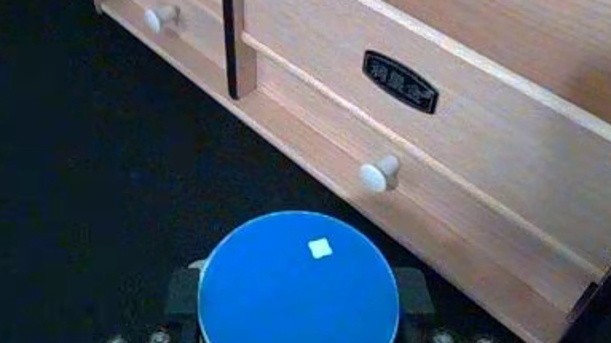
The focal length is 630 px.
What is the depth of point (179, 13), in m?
0.309
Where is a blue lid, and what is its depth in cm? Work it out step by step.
Pixel: (297, 289)
Endpoints: (200, 305), (398, 305)
Apparent span = 398 - 200 = 198 px
Physical span ~ 4.5 cm
Distance = focal length * physical span / apparent span = 630 * 4.5 / 198 = 14.3 cm
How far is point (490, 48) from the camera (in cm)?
24.5
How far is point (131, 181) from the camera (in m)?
0.266
